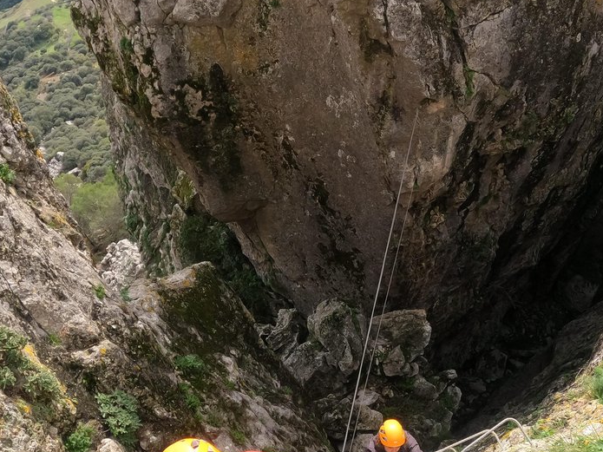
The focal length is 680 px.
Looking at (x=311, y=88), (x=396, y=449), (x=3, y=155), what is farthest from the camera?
(x=311, y=88)

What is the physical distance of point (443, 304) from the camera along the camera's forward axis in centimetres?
1633

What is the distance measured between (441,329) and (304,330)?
3.56m

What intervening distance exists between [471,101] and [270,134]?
4382 millimetres

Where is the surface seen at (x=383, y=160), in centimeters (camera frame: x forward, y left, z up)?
(1310, -162, 128)

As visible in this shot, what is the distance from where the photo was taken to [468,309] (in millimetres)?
16976

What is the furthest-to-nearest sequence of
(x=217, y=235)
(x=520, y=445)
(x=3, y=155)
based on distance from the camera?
1. (x=217, y=235)
2. (x=3, y=155)
3. (x=520, y=445)

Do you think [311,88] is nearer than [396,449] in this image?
No

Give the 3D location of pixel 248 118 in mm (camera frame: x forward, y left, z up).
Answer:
(14152, 1026, 2186)

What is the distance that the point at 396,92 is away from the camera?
1207 centimetres

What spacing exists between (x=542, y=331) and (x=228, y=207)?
9355mm

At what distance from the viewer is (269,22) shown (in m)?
12.7

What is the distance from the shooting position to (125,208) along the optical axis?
65.7 ft

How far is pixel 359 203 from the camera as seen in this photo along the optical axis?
1436 cm

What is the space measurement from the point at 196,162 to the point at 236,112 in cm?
140

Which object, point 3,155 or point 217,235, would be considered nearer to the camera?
point 3,155

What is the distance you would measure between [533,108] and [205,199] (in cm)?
719

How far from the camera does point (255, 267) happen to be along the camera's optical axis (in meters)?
17.2

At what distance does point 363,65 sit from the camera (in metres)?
12.0

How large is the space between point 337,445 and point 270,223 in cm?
517

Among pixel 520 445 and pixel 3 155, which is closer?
pixel 520 445

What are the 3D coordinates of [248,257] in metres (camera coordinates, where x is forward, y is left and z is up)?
(17.12, 1.25, -0.78)

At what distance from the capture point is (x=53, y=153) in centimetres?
4302
